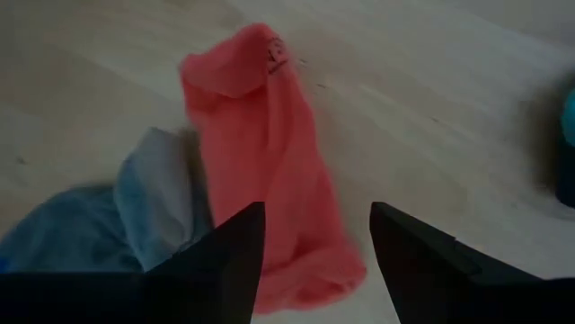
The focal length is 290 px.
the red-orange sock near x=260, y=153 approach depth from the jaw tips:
0.03 meters.
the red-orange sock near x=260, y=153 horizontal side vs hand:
Left.
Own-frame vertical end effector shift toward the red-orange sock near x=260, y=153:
Up.
